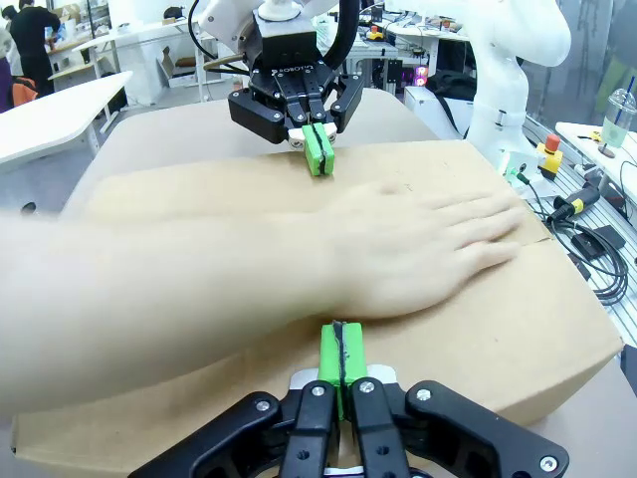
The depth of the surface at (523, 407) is 153 mm.
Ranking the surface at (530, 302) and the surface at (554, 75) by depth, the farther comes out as the surface at (554, 75).
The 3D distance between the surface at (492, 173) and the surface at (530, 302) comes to 141 mm.
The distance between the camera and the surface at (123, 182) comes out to 284 mm.
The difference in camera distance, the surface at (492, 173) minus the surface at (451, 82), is -1491 mm.
